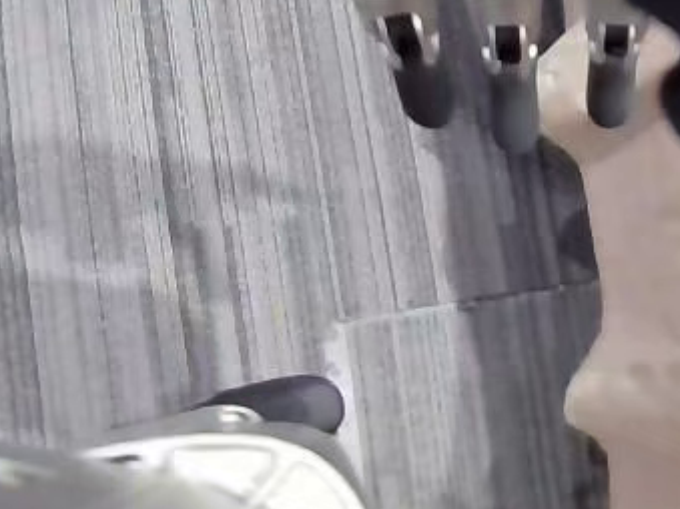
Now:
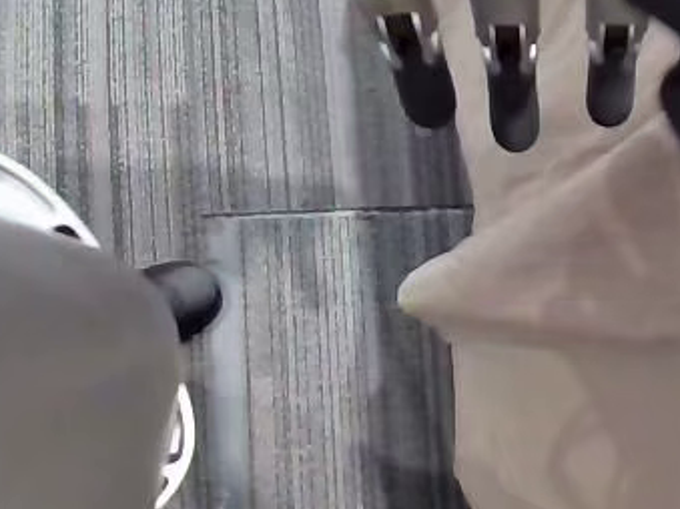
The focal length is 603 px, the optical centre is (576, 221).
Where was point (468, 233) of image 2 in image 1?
[557, 312]
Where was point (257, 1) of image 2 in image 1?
[348, 105]
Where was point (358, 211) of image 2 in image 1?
[458, 303]
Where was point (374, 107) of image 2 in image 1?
[463, 198]
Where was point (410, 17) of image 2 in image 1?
on the gripper
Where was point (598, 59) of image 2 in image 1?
on the gripper
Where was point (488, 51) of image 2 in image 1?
on the gripper
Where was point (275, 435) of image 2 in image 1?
out of view
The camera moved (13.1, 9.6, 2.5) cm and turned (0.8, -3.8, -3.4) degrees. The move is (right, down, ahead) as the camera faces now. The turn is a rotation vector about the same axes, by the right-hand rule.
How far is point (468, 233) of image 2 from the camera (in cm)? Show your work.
Same point in image 1: (557, 312)
Lens distortion: small
Corrected for the turn = (557, 312) rotated by (-0.8, 3.8, 3.4) degrees = (591, 321)
Disparity in x = 591 - 468 = 123 px
Pixels from centre = 591 - 576 = 15 px
Depth = (focal length × move right - pixels from centre × move ahead) / disparity = (603 × 13.1 - 15 × 2.5) / 123 = (7899.3 - 37.5) / 123 = 7861.8 / 123 = 63.9 cm
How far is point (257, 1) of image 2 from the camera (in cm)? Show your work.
Same point in image 1: (348, 105)
Lens distortion: small
Corrected for the turn = (348, 105) rotated by (-0.8, 3.8, 3.4) degrees = (400, 104)
Disparity in x = 400 - 257 = 143 px
Pixels from centre = 400 - 576 = -176 px
Depth = (focal length × move right - pixels from centre × move ahead) / disparity = (603 × 13.1 - (-176) × 2.5) / 143 = (7899.3 - (-440)) / 143 = 8339.3 / 143 = 58.3 cm
